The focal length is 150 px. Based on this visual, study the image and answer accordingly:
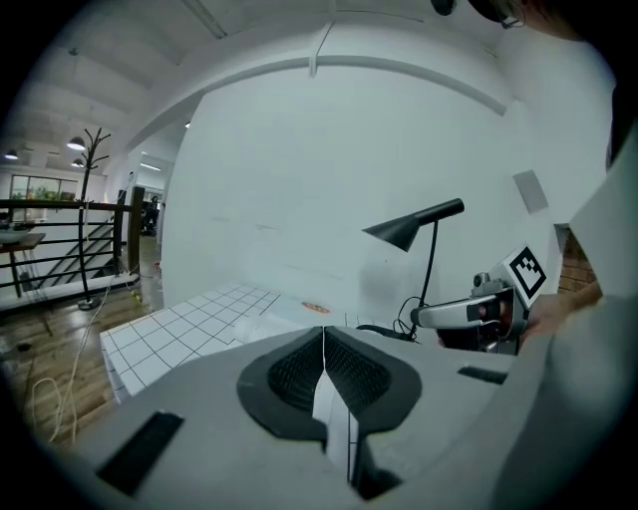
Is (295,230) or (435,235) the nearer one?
(435,235)

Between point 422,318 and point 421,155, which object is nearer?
point 422,318

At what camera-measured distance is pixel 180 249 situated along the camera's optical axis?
2.776ft

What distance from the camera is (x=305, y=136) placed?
0.626 m

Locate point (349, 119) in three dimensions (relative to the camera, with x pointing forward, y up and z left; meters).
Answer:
(0.577, 0.652, -0.145)

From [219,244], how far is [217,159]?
0.537 m

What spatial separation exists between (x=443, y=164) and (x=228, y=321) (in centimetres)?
104.5

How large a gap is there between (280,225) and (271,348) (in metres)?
0.654

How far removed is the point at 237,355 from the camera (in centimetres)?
6.0

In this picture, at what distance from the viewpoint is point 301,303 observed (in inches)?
24.97

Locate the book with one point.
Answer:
(264,323)

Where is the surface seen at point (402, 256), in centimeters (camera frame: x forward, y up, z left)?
(58.3, -1.2, -34.6)

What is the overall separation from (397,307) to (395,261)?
0.203m

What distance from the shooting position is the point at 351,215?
0.615 meters

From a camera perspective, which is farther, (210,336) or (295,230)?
(295,230)

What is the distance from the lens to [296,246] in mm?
670

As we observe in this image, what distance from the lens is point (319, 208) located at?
63.9 centimetres

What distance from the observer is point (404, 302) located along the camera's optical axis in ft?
1.925
